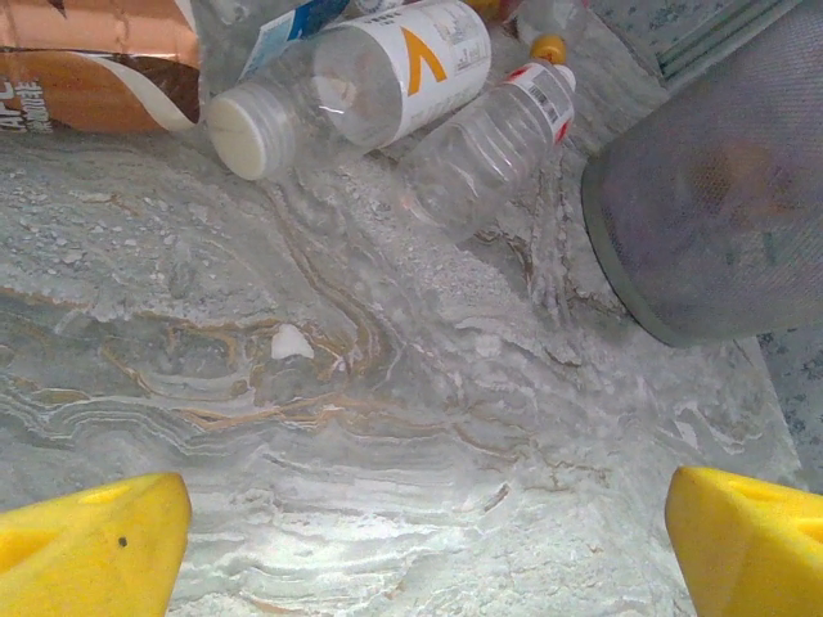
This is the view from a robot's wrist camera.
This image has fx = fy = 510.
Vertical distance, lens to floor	226 mm
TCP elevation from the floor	146 mm
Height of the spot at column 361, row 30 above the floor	61 mm
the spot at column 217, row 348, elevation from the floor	0 mm
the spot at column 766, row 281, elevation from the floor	112 mm
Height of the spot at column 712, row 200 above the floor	107 mm
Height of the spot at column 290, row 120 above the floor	47 mm
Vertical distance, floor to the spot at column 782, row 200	143 mm
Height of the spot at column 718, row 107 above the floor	128 mm
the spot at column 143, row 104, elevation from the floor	43 mm
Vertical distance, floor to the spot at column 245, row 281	0 mm
